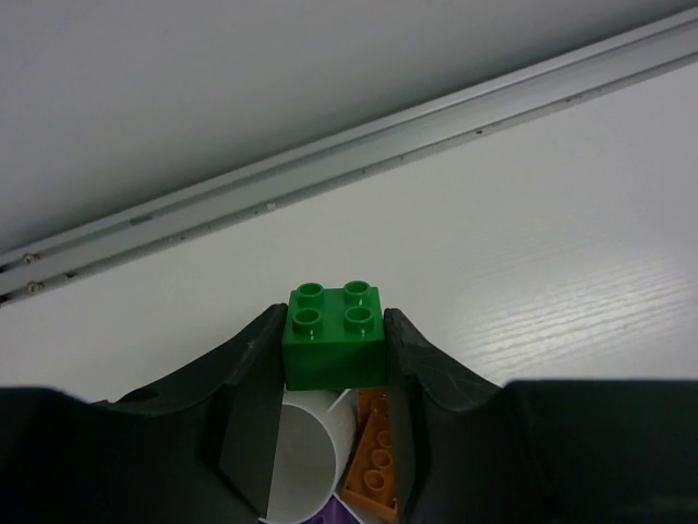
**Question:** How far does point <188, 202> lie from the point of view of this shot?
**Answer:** roughly 0.408 m

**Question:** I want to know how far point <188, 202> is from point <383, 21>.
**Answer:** roughly 0.238 m

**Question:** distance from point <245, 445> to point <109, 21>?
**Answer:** roughly 0.257 m

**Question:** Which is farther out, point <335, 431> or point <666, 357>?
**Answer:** point <666, 357>

